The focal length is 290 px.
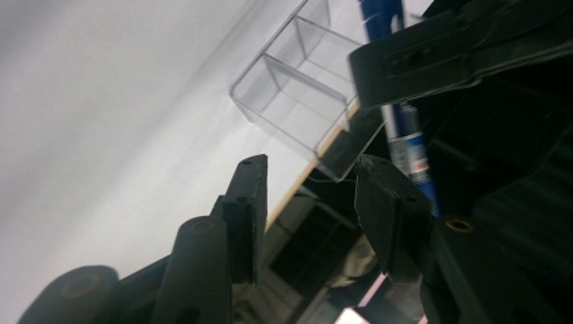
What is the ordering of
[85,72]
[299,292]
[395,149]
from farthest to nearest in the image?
[299,292], [85,72], [395,149]

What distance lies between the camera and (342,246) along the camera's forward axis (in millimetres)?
1468

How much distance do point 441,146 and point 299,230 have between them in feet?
2.81

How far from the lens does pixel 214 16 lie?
0.18 meters

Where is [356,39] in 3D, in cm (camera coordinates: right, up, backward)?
(8.3, 14.5, -34.8)

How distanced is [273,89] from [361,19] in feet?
0.49

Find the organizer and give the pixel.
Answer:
(297, 87)

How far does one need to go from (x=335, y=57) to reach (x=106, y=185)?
0.26 m

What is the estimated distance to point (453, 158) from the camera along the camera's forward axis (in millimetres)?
1489

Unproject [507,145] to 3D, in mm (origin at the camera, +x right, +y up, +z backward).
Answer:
(1025, 76, -1349)

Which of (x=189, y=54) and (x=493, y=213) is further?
(x=493, y=213)

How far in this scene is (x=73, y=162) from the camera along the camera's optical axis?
0.16 meters

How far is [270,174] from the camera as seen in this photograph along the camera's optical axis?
1.227 feet

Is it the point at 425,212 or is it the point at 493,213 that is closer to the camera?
the point at 425,212

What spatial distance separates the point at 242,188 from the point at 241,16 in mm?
155

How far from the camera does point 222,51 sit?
20.1 centimetres

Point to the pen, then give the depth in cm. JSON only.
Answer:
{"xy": [408, 145], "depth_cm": 11.6}

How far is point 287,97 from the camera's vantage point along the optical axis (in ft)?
0.96

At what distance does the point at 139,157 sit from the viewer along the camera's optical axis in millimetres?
195
